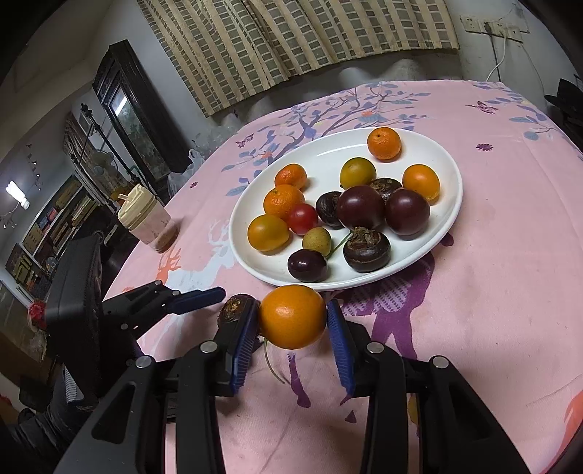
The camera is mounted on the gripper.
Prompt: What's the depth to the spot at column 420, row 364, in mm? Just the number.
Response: 71

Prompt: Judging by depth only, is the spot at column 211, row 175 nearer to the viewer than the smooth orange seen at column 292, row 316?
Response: nope

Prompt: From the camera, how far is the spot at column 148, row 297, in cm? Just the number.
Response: 17.2

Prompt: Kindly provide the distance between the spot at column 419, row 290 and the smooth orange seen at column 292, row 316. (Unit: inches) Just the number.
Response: 3.9

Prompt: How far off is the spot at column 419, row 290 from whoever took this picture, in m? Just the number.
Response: 0.145

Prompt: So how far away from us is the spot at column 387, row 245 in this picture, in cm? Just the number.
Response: 15.5

